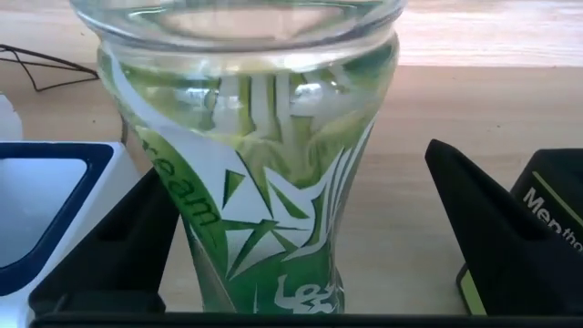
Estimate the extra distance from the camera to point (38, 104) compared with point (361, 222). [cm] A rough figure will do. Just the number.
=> 15
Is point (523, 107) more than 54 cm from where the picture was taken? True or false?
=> false
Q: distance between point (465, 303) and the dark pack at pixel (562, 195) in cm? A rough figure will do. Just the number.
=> 10
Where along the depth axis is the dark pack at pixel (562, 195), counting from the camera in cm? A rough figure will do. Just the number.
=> 11
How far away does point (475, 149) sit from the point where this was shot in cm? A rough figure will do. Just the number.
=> 29
